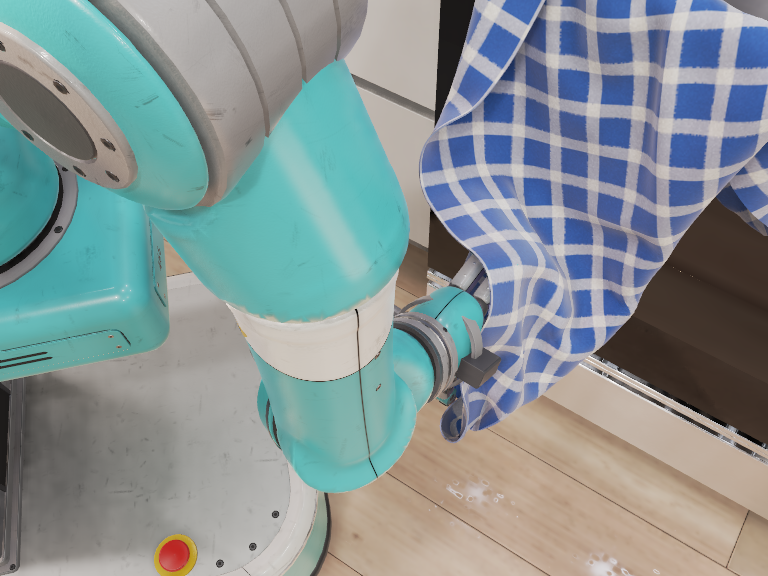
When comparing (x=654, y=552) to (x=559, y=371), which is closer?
(x=559, y=371)

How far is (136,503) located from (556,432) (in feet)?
2.02

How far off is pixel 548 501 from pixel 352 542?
0.955 ft

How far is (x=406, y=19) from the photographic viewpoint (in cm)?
74.8

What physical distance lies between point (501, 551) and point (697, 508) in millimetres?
293

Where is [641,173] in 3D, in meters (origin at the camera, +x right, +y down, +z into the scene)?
(0.186, -0.083, 0.529)

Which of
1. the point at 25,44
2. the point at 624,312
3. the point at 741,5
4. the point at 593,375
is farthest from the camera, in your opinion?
the point at 593,375

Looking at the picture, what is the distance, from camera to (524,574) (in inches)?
40.17

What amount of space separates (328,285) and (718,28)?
342 millimetres

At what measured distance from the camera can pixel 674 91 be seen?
0.47 meters

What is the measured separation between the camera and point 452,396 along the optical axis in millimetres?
605

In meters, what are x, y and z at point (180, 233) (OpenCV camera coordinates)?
(-0.058, -0.016, 0.209)

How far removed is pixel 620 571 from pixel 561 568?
8.1 centimetres

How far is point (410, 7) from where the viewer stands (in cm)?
73.2

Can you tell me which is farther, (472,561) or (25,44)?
(472,561)

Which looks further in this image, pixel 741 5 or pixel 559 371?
pixel 559 371

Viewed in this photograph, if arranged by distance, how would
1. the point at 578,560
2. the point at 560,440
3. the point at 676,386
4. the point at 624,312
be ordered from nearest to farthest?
1. the point at 624,312
2. the point at 676,386
3. the point at 578,560
4. the point at 560,440

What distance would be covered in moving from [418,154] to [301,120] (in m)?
0.74

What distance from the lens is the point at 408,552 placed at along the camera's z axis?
1039 mm

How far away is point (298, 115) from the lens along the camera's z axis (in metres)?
0.19

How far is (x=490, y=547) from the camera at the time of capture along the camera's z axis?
1039 mm

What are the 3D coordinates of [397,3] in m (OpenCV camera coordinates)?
(0.014, -0.287, 0.738)

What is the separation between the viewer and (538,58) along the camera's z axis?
1.744 feet
